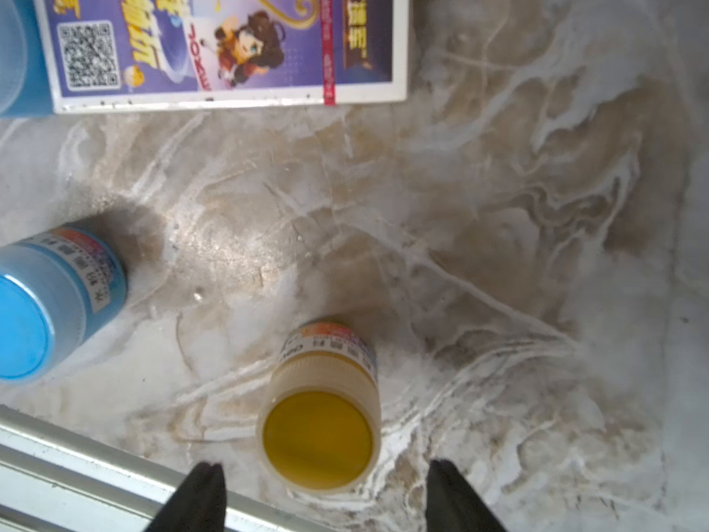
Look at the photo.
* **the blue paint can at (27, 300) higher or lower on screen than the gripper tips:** Higher
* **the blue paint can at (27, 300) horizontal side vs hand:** Left
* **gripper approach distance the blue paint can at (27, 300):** 24 millimetres
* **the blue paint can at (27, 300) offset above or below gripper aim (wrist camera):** Up: 31 millimetres
